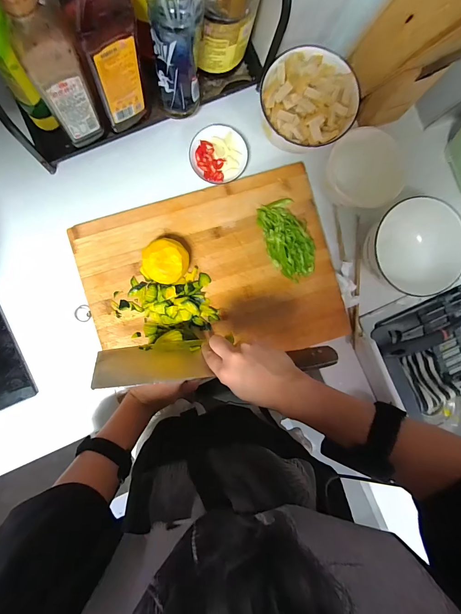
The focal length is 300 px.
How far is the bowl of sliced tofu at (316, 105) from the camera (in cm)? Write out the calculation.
Endpoints: (303, 45), (303, 151)
True span ≈ 16.6 cm
Apparent span = 151 - 45 = 106 px
Distance from the camera = focal length · true span / apparent span = 300 · 16.6 / 106 = 47.0 cm
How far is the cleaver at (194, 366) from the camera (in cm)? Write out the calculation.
Endpoints: (93, 369), (333, 348)
True span ≈ 32.4 cm
Apparent span = √((333 - 93)² + (369 - 348)²) = 241 px
Distance from the camera = focal length · true span / apparent span = 300 · 32.4 / 241 = 40.3 cm
